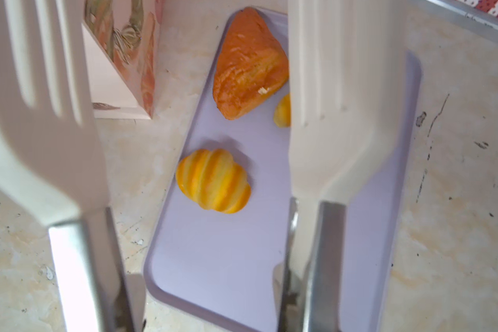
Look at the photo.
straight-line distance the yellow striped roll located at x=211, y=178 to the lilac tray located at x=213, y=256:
95 mm
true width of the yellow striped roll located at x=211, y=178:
83 mm
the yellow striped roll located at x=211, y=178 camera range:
288 mm
